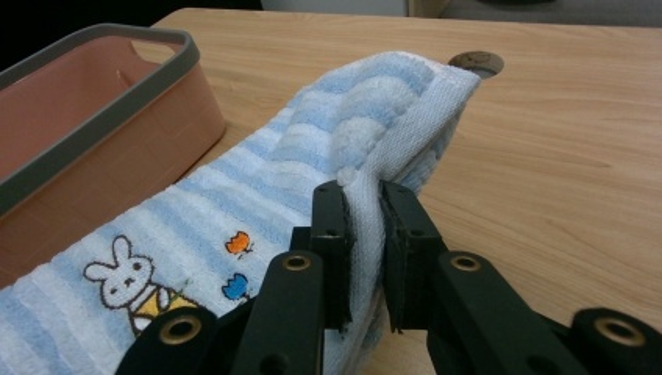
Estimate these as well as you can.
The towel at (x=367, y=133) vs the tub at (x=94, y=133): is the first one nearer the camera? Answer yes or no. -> Yes
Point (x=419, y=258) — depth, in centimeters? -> Close to 7.6 cm.
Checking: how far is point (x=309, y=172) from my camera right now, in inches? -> Somewhere near 5.6 in.
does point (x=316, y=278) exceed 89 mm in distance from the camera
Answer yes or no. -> No
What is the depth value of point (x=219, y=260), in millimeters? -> Roughly 104 mm.
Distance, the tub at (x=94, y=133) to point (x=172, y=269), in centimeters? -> My estimate is 17.7 cm.
